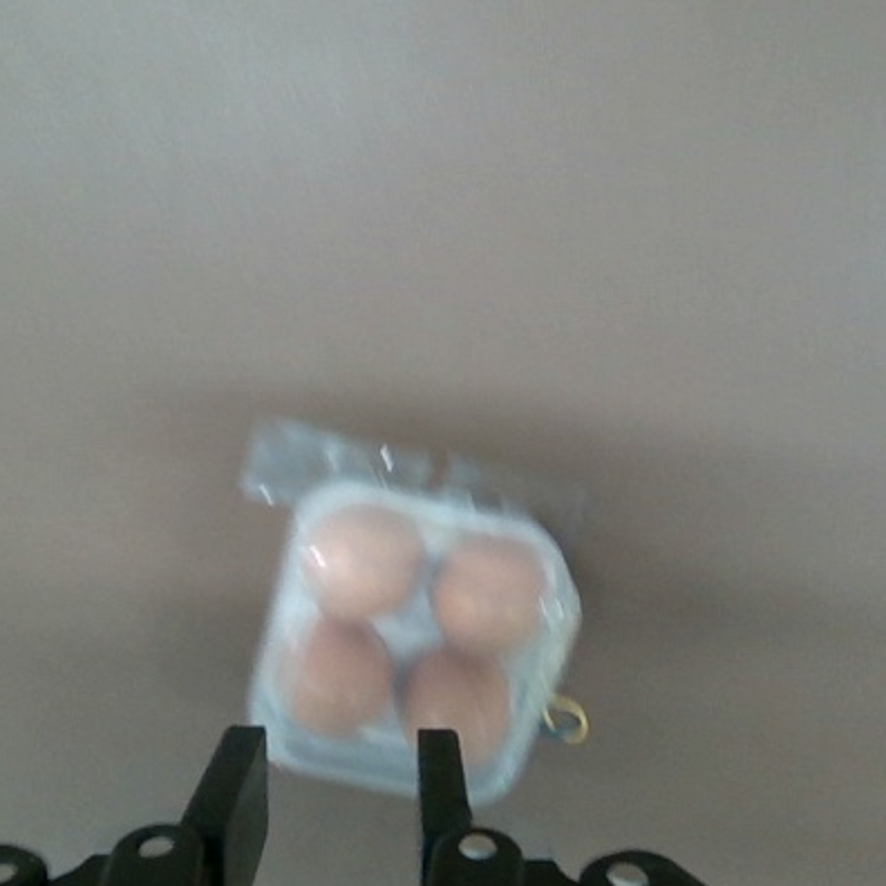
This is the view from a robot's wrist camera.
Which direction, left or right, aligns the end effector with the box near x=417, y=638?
Right, no doubt.
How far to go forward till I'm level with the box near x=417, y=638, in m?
Looks like 0.158 m.
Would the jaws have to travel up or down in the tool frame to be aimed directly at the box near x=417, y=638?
You'd move down.
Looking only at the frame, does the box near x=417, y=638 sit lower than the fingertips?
No.
